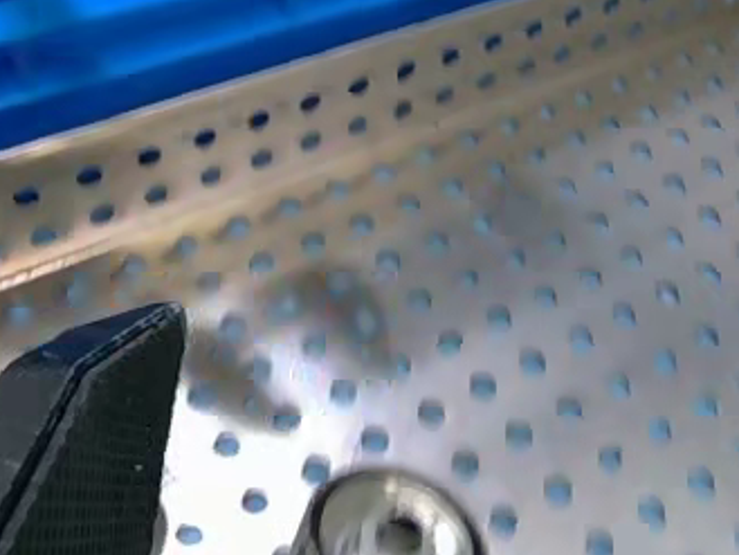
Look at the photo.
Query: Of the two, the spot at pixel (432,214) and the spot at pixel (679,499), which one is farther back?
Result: The spot at pixel (432,214).
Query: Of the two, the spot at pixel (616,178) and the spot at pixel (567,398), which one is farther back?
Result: The spot at pixel (616,178).
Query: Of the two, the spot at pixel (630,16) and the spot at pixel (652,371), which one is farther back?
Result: The spot at pixel (630,16).
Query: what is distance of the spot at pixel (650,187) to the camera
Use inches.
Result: 10.0 inches.
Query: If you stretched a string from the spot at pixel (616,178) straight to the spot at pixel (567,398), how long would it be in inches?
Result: 3.1 inches.
